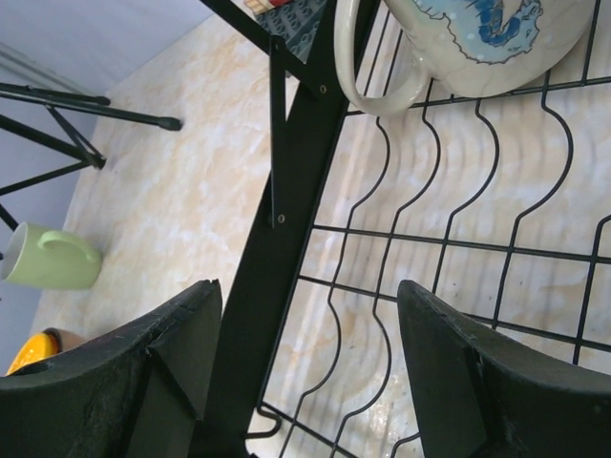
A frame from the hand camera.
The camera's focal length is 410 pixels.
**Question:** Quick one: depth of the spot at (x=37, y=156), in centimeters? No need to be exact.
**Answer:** 80

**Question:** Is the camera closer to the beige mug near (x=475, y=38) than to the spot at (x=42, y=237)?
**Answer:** yes

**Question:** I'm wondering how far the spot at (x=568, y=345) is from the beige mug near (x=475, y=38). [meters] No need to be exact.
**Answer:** 0.16

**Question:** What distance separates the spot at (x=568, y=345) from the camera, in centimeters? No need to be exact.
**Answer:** 19

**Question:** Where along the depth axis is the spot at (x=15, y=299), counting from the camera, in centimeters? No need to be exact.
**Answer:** 75

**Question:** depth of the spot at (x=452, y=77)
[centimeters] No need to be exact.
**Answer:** 23

